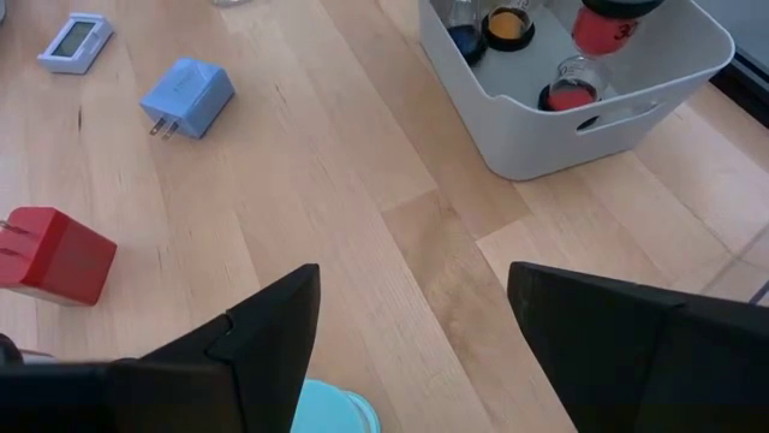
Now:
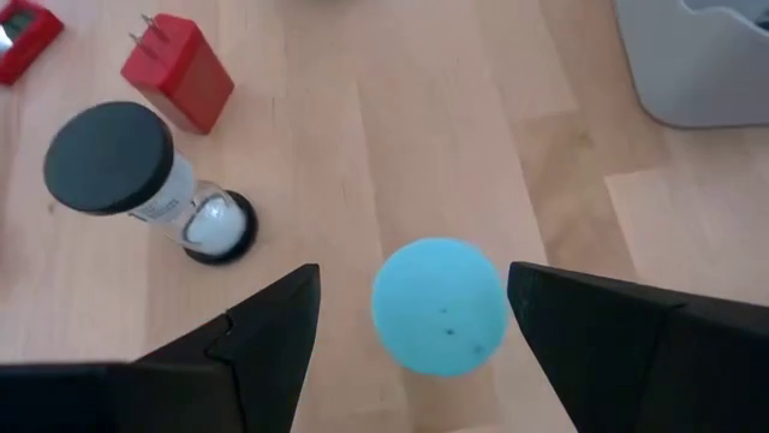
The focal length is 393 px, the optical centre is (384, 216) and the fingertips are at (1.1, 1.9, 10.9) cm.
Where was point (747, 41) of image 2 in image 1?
[533, 119]
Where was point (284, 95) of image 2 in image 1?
[168, 243]
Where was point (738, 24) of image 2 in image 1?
[519, 108]
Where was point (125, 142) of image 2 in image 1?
out of view
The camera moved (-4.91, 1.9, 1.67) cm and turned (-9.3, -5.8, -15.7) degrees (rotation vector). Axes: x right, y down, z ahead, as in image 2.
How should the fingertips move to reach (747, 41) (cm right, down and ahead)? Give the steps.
Same point in image 1: (533, 119)
Lens distortion: small
Corrected for the turn = (533, 119) rotated by (9.3, 5.8, 15.7) degrees = (621, 97)
Parallax in x = 621 - 747 = -126 px
Pixels from centre = 621 - 384 = 237 px
Depth = (focal length * move right - pixels from centre * move ahead) / parallax = (393 * (-4.91) - 237 * 1.67) / (-126) = (-1929.63 - 395.79) / (-126) = -2325.42 / (-126) = 18.5 cm
Right of the camera ≈ 17.3 cm
Down from the camera ≈ -8.3 cm
From the fingertips = (right, down, depth) - fingertips = (17.3, -8.3, 18.5) - (1.1, 1.9, 10.9) = (16.2, -10.2, 7.6) cm
Between the fingers? no
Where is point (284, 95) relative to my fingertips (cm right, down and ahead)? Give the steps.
Same point in image 1: (168, 243)
Lens distortion: small
Corrected for the turn = (168, 243) rotated by (9.3, 5.8, 15.7) degrees = (224, 128)
Parallax in x = 224 - 284 = -60 px
Pixels from centre = 224 - 384 = -160 px
Depth = (focal length * move right - pixels from centre * move ahead) / parallax = (393 * (-4.91) - (-160) * 1.67) / (-60) = (-1929.63 - (-267.2)) / (-60) = -1662.43 / (-60) = 27.7 cm
Right of the camera = (x - centre x) * depth / focal length = (284 - 384) * 27.7 / 393 = -7.0 cm
Down from the camera = (y - centre y) * depth / focal length = (95 - 216) * 27.7 / 393 = -8.5 cm
From the fingertips = (right, down, depth) - fingertips = (-7.0, -8.5, 27.7) - (1.1, 1.9, 10.9) = (-8.1, -10.4, 16.8) cm
Between the fingers? no
